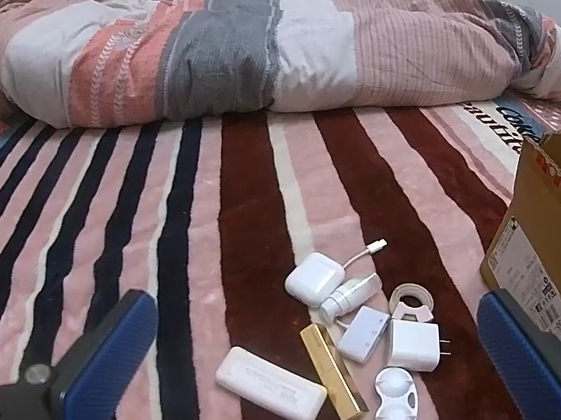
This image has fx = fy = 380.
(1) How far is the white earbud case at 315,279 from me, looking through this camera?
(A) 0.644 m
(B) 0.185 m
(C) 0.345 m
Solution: C
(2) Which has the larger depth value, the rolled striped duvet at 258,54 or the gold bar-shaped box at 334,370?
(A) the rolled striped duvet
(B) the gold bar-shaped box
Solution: A
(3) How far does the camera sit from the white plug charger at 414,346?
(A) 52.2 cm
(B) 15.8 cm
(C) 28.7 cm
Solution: C
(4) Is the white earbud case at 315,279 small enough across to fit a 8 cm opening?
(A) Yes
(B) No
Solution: A
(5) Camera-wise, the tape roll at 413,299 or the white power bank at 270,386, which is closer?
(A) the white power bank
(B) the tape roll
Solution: A
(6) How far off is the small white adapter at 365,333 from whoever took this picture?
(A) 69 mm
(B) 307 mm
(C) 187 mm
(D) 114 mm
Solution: B
